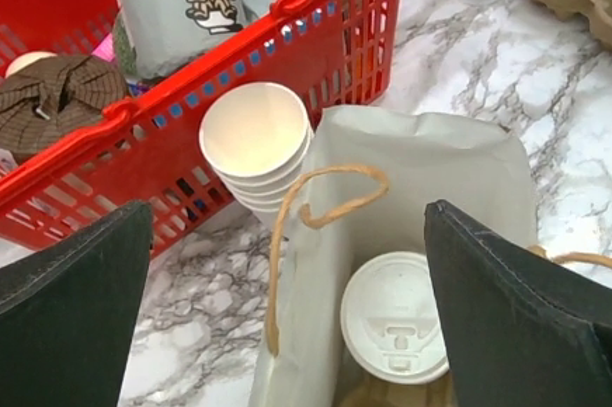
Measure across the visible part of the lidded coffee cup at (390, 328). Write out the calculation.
Actual size ~ 8.6 cm
Edge pixels: (375, 257), (403, 383)
Size in the image = sqrt((403 - 375)**2 + (383 - 257)**2) = 129 px
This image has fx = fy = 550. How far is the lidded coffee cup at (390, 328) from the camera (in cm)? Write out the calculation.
Distance from the camera = focal length * actual size / size in the image = 550 * 8.6 / 129 = 36.7 cm
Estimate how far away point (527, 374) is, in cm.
8.0
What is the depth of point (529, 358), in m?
0.080
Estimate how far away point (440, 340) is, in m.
0.365
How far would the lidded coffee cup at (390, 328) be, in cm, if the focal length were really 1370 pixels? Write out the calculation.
Distance from the camera = focal length * actual size / size in the image = 1370 * 8.6 / 129 = 91.3 cm
